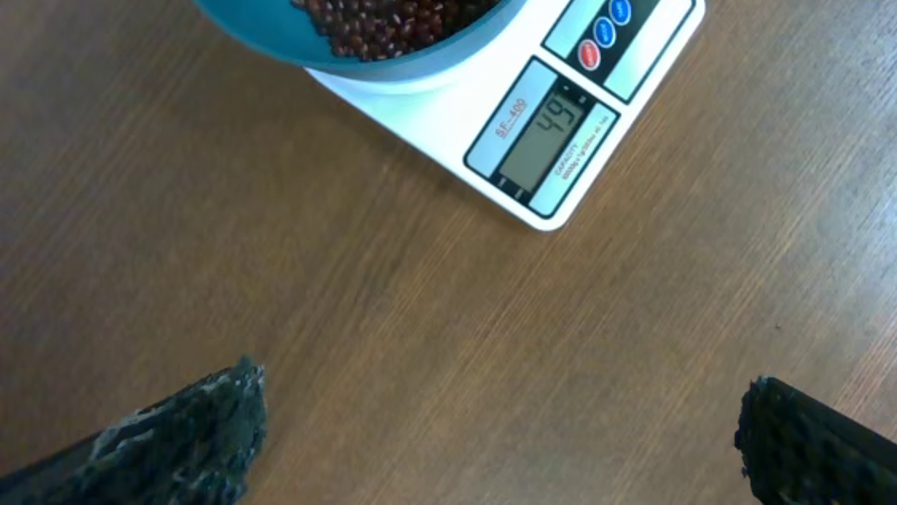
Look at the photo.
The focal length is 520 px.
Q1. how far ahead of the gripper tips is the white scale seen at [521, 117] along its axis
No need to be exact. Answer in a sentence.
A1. Depth-wise, along the approach, the white scale lies in front of the fingers by 20 cm.

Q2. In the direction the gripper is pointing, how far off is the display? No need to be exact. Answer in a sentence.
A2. Depth-wise, along the approach, the display lies in front of the fingers by 19 cm.

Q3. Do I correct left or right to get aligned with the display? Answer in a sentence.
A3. Horizontally, the display is offset from the gripper to the right.

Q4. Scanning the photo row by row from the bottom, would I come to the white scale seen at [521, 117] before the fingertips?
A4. No.

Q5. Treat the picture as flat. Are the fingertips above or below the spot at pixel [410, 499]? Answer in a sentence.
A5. The fingertips appear above the spot at pixel [410, 499] in the picture.

